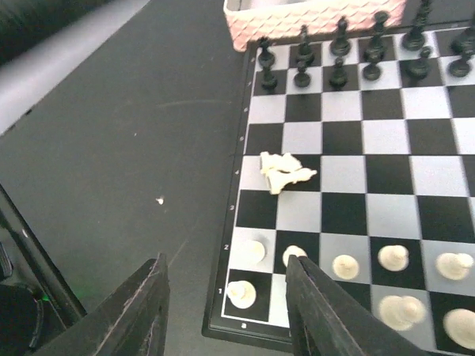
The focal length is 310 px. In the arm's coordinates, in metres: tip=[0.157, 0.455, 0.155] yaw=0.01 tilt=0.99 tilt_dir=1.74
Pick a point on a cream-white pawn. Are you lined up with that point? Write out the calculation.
Cream-white pawn: pixel (453, 265)
Spot straight below the gripper: (274, 311)
Error right in the image ~ 0.110 m
Error up in the image ~ 0.023 m
Image right, in the arm's axes = (cos(yaw), sin(yaw)) = (cos(0.01), sin(0.01)) = (1.000, 0.010)
Image up, in the arm's axes = (-sin(yaw), cos(yaw)) = (-0.010, 1.000)
Move = error right * image right + error up * image up = 0.110 * (1.000, 0.010) + 0.023 * (-0.010, 1.000) = (0.110, 0.024) m
Target = tip + move = (0.157, 0.455) + (0.110, 0.024) = (0.267, 0.479) m
Length of the move = sqrt(0.110**2 + 0.024**2) = 0.113 m
Lined up (within 0.02 m)? 0.113 >= 0.02, so no
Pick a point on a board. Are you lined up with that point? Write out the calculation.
Board: pixel (388, 142)
Spot straight below the gripper: (274, 311)
Error right in the image ~ 0.098 m
Error up in the image ~ 0.116 m
Image right, in the arm's axes = (cos(yaw), sin(yaw)) = (cos(0.01), sin(0.01)) = (1.000, 0.010)
Image up, in the arm's axes = (-sin(yaw), cos(yaw)) = (-0.010, 1.000)
Move = error right * image right + error up * image up = 0.098 * (1.000, 0.010) + 0.116 * (-0.010, 1.000) = (0.097, 0.117) m
Target = tip + move = (0.157, 0.455) + (0.097, 0.117) = (0.254, 0.572) m
Length of the move = sqrt(0.097**2 + 0.117**2) = 0.152 m
Lined up (within 0.02 m)? 0.152 >= 0.02, so no
